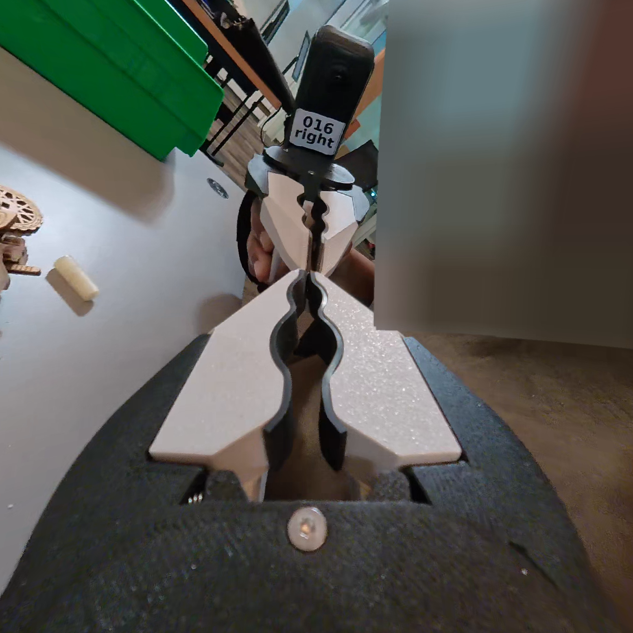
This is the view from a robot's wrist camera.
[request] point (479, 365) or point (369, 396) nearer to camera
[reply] point (369, 396)
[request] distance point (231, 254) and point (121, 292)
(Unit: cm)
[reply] 15.8
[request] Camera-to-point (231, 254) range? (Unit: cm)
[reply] 34.6
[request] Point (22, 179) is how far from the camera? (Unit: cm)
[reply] 19.2
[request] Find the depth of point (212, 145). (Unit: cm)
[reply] 301.0
